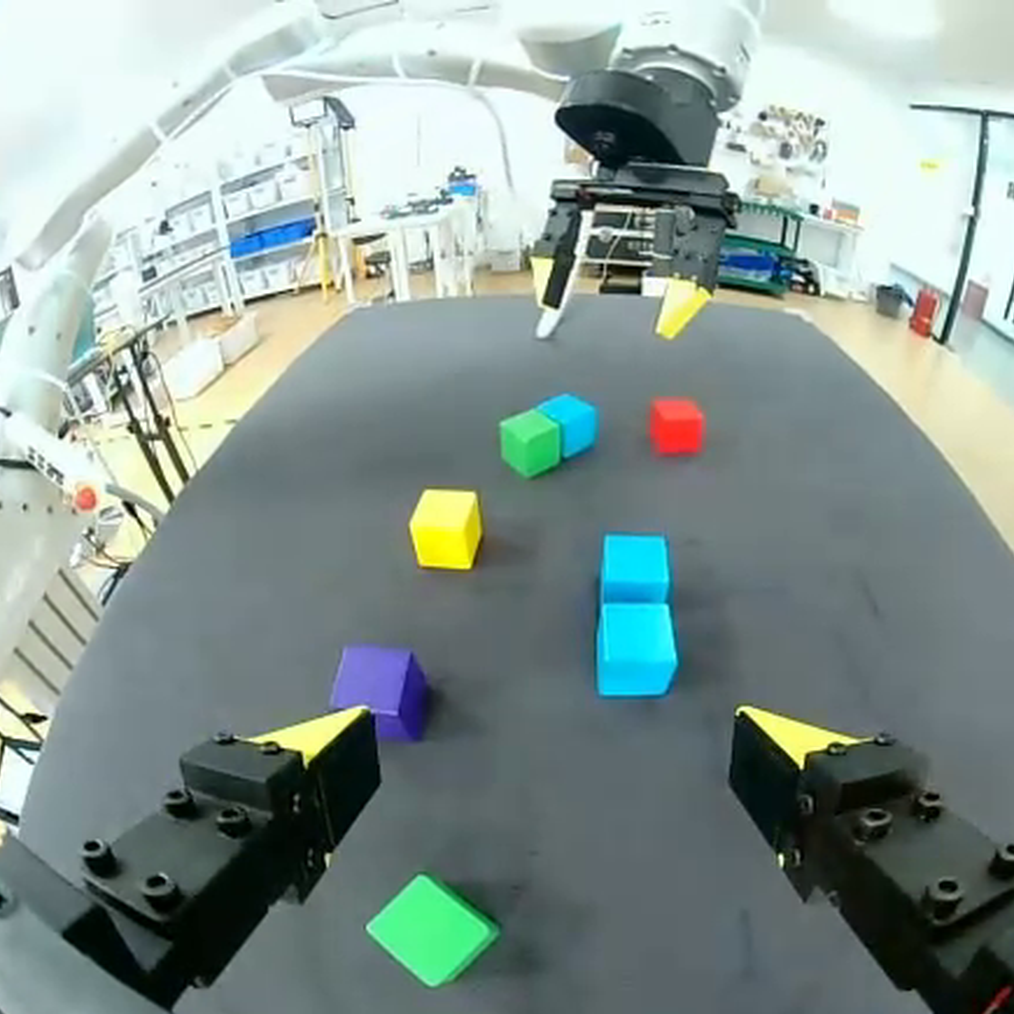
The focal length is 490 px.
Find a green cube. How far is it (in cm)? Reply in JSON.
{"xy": [527, 437], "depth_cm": 30.5}
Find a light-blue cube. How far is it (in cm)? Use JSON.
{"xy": [637, 639], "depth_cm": 19.8}
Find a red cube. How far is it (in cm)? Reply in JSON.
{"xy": [674, 418], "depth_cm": 32.8}
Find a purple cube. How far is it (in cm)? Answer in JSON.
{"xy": [378, 677], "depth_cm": 18.0}
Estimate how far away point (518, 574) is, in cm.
26.2
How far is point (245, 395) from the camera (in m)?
2.09
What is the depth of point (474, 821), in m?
0.17
